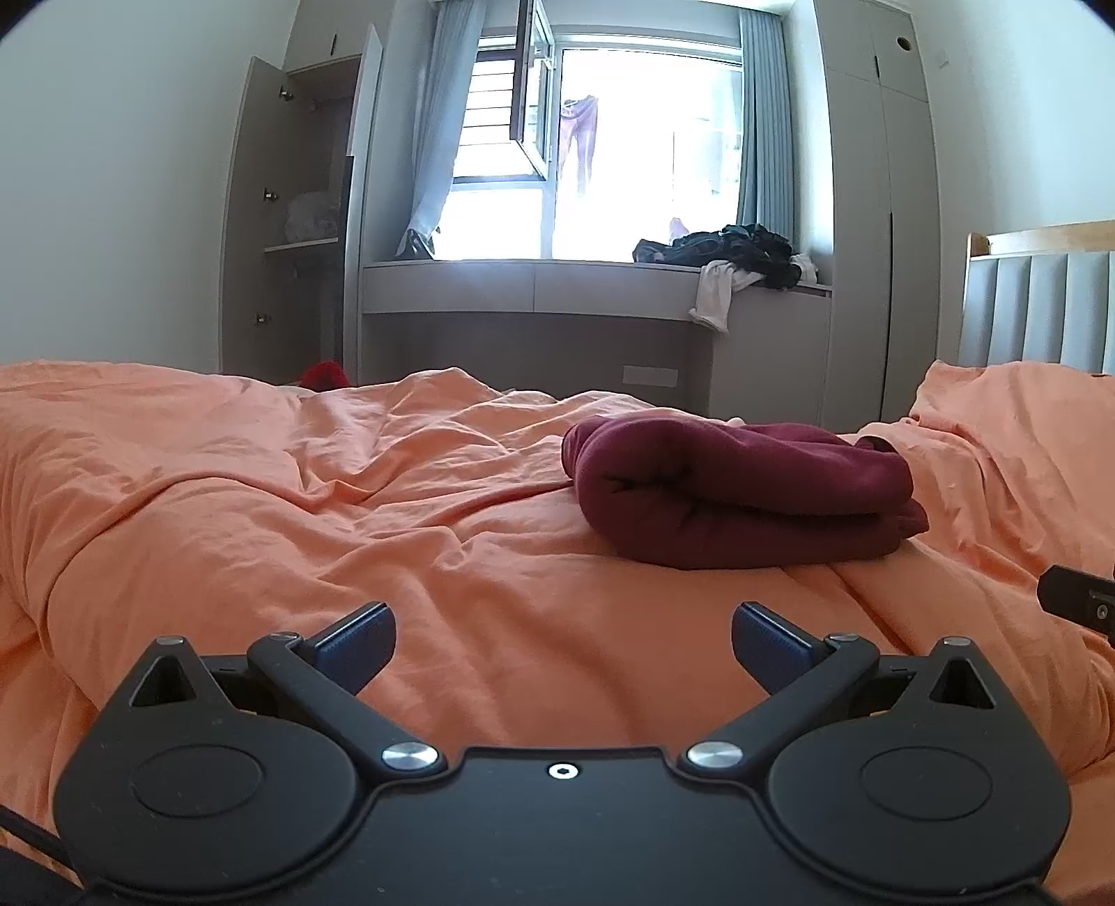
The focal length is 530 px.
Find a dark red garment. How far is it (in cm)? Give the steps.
Position in the image: (683, 492)
Edge pixels: (745, 426), (745, 567)
Apparent size = 567 - 426 = 141 px
Actual size ≈ 7.2 cm
Depth = focal length * actual size / apparent size = 530 * 7.2 / 141 = 27.1 cm
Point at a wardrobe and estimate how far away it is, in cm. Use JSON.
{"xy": [869, 212], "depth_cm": 162.6}
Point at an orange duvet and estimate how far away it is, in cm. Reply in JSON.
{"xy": [218, 511], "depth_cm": 24.8}
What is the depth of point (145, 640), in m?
0.170
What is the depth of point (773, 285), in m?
1.722
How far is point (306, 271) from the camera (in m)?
2.146
